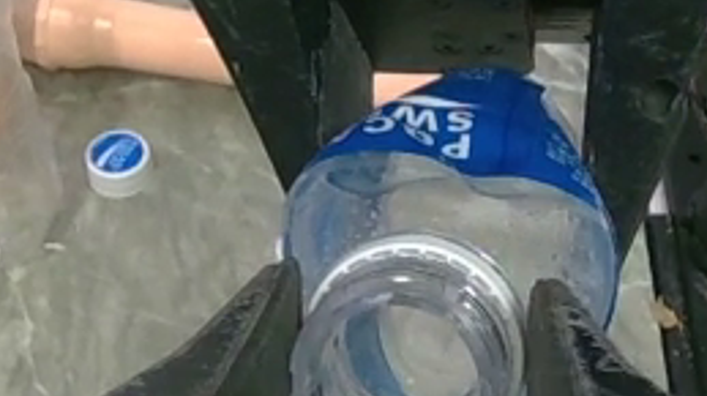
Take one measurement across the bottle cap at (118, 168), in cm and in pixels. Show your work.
Real size ≈ 3.4 cm
Edge pixels: (118, 129), (118, 198)
Size in pixels = 198 - 129 = 69 px
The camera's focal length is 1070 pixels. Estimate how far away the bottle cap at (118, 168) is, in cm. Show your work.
Distance from the camera = focal length × real size / size in pixels = 1070 × 3.4 / 69 = 52.7 cm
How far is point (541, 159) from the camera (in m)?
0.174
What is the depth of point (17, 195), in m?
0.455
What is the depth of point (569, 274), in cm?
16.1
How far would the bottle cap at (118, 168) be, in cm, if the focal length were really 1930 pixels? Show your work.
Distance from the camera = focal length × real size / size in pixels = 1930 × 3.4 / 69 = 95.1 cm
